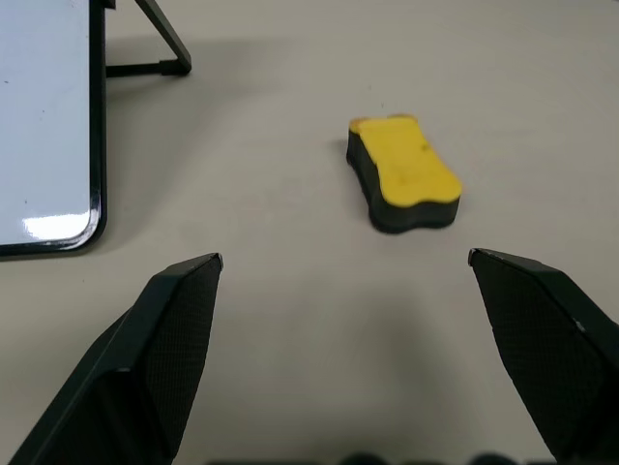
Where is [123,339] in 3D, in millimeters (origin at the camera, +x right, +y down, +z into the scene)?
(-30, 18, 62)

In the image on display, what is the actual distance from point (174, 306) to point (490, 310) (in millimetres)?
74

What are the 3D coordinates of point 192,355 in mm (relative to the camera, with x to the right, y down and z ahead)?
(-24, 26, 81)

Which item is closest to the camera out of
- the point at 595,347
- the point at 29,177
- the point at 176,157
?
the point at 595,347

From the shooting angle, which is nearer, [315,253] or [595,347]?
[595,347]

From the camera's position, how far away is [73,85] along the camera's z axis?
16.3cm

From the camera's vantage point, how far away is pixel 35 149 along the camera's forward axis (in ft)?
0.517

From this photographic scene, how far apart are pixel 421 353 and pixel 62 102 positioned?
0.575 feet

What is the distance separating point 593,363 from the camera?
0.200ft

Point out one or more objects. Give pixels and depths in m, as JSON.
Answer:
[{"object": "eraser", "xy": [405, 173], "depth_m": 0.170}]

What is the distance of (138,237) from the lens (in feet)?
0.559

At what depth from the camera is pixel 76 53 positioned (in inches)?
6.52

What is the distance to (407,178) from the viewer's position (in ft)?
0.552

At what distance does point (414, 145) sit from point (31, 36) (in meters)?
0.180

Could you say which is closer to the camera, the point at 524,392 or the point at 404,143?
the point at 524,392

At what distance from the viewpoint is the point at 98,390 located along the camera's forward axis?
5.7cm

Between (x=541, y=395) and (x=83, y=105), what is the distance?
0.615 ft

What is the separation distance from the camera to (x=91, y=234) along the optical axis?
15.7 cm
